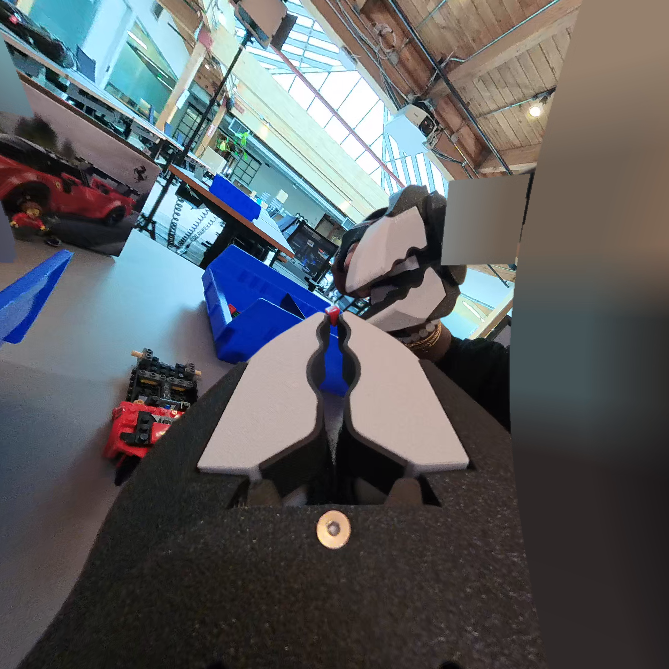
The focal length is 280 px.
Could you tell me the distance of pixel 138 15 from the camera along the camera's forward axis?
455.4 centimetres

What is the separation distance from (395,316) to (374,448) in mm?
99

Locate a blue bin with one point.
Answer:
(250, 307)

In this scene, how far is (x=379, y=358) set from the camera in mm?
96

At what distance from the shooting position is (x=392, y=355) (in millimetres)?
97

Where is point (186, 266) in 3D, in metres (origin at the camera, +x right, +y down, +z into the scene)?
(-0.303, -0.139, 0.574)

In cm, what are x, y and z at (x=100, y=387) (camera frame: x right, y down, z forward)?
(-18.3, 4.1, 21.9)

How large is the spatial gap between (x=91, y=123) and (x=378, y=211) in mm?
353

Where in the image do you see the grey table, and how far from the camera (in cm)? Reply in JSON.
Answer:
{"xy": [90, 318], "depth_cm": 27.5}

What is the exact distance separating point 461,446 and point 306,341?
0.060 meters

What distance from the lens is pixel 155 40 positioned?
4.905 meters

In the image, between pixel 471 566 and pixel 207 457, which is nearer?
pixel 471 566

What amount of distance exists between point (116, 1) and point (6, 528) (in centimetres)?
723.2

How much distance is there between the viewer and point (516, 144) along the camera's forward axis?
3528 mm

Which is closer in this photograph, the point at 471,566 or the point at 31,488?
the point at 471,566

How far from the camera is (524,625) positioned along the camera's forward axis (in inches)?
1.56

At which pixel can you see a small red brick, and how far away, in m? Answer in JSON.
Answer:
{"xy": [332, 313], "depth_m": 0.127}

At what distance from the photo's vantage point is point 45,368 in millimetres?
204

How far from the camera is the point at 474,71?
9.265ft
